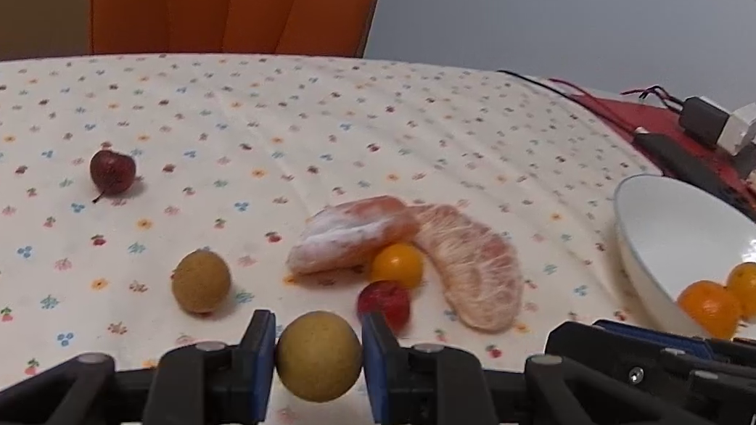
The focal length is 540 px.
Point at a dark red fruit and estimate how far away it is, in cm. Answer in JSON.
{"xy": [112, 171], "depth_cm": 26.9}
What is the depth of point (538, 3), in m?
1.215
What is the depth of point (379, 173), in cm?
35.1
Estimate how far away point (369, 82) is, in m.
0.479
